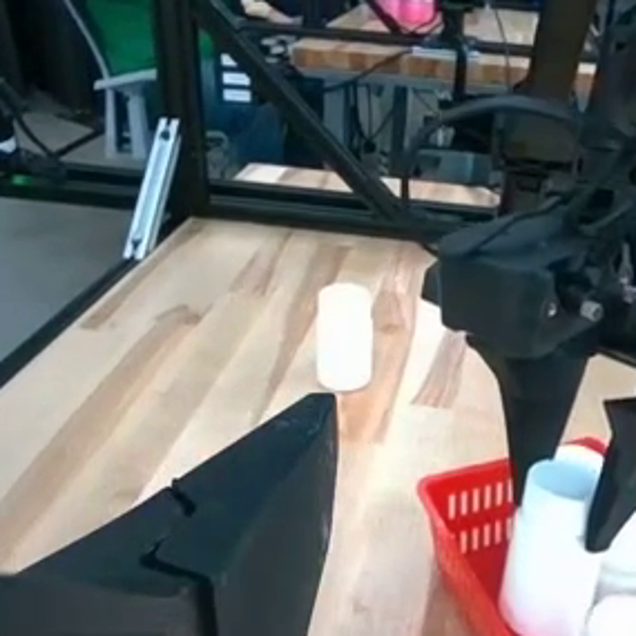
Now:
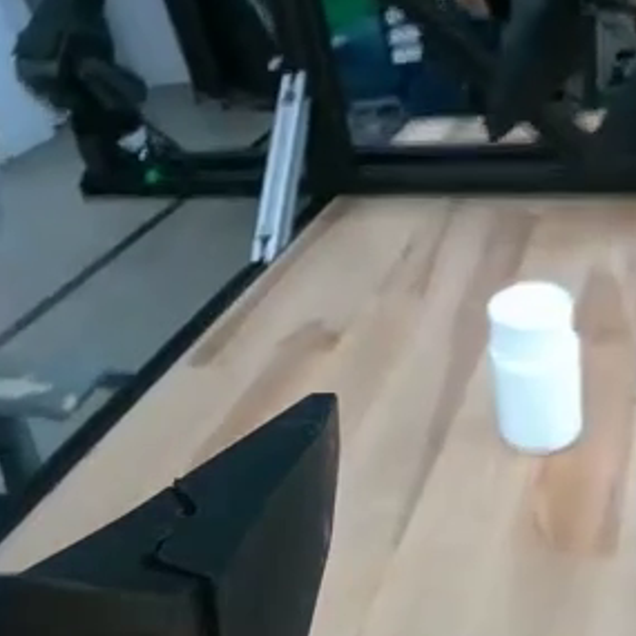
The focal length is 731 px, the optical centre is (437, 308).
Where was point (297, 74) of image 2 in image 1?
[173, 120]
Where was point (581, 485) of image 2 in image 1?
[367, 409]
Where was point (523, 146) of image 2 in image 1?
[341, 195]
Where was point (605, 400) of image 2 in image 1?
[385, 366]
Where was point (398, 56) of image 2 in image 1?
[228, 95]
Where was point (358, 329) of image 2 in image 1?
[215, 313]
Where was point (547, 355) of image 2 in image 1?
[353, 337]
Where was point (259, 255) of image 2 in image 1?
[131, 254]
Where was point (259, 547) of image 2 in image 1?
on the gripper
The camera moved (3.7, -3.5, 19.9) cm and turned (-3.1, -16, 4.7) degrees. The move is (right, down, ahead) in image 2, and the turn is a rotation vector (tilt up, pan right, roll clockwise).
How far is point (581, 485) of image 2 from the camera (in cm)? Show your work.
Same point in image 1: (367, 409)
Lens distortion: small
Corrected for the turn = (367, 409) rotated by (3.1, 16, -4.7) degrees = (580, 367)
Parallax in y = 367 − 485 = -118 px
Pixels from centre = 367 − 308 = 59 px
Depth = (focal length × move down − pixels from centre × move ahead) / parallax = (731 × (-3.5) − 59 × 19.9) / (-118) = (-2558.5 − 1174.1) / (-118) = -3732.6 / (-118) = 31.6 cm
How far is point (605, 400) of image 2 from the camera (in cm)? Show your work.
Same point in image 1: (385, 366)
Lens distortion: small
Corrected for the turn = (385, 366) rotated by (3.1, 16, -4.7) degrees = (595, 322)
Parallax in y = 322 − 400 = -78 px
Pixels from centre = 322 − 308 = 14 px
Depth = (focal length × move down − pixels from centre × move ahead) / parallax = (731 × (-3.5) − 14 × 19.9) / (-78) = (-2558.5 − 278.6) / (-78) = -2837.1 / (-78) = 36.4 cm
